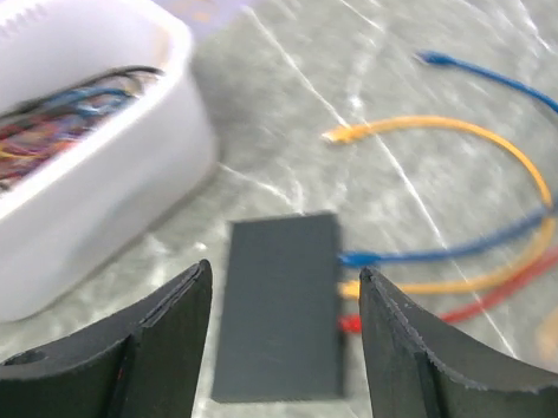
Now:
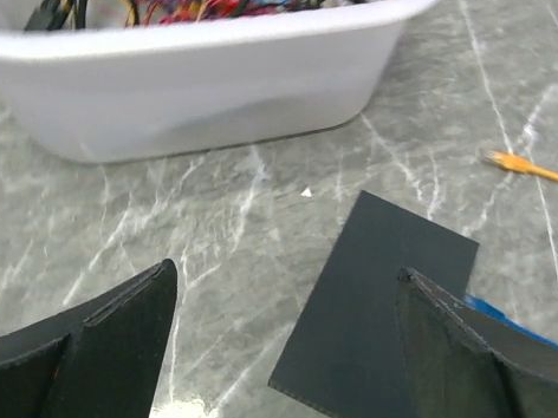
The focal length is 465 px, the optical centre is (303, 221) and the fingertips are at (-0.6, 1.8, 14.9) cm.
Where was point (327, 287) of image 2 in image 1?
[233, 308]
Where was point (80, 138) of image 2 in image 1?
[16, 298]
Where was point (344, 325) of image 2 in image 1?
[254, 329]
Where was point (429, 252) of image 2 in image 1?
[299, 240]
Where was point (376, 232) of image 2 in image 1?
[253, 247]
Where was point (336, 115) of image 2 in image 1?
[190, 176]
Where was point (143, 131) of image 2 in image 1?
[53, 270]
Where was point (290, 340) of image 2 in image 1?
[216, 361]
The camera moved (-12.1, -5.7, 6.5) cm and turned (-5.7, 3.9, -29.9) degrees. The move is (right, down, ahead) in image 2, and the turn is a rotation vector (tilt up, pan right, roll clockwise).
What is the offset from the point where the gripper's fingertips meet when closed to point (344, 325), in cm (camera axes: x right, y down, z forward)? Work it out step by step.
In image 1: (254, 329)
Lens distortion: small
Corrected for the turn = (254, 329) rotated by (5.7, -3.9, 29.9) degrees = (188, 238)
Parallax in x = 188 - 344 = -156 px
Pixels from centre = 188 - 303 = -115 px
Depth = (focal length * move right - pixels from centre * move ahead) / parallax = (465 * (-12.1) - (-115) * 6.5) / (-156) = (-5626.5 - (-747.5)) / (-156) = -4879 / (-156) = 31.3 cm
Right of the camera = (x - centre x) * depth / focal length = (344 - 303) * 31.3 / 465 = 2.8 cm
Down from the camera = (y - centre y) * depth / focal length = (325 - 221) * 31.3 / 465 = 7.0 cm
From the fingertips = (right, down, depth) - fingertips = (2.8, 7.0, 31.3) - (-0.6, 1.8, 14.9) = (3.4, 5.2, 16.4) cm
Would the fingertips close on that exact spot? no
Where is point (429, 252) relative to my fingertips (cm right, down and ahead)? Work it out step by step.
In image 1: (299, 240)
Lens distortion: small
Corrected for the turn = (299, 240) rotated by (5.7, -3.9, 29.9) degrees = (272, 183)
Parallax in x = 272 - 429 = -157 px
Pixels from centre = 272 - 303 = -31 px
Depth = (focal length * move right - pixels from centre * move ahead) / parallax = (465 * (-12.1) - (-31) * 6.5) / (-157) = (-5626.5 - (-201.5)) / (-157) = -5425 / (-157) = 34.6 cm
Right of the camera = (x - centre x) * depth / focal length = (429 - 303) * 34.6 / 465 = 9.4 cm
Down from the camera = (y - centre y) * depth / focal length = (252 - 221) * 34.6 / 465 = 2.3 cm
From the fingertips = (right, down, depth) - fingertips = (9.4, 2.3, 34.6) - (-0.6, 1.8, 14.9) = (10.0, 0.5, 19.7) cm
Would the fingertips close on that exact spot? no
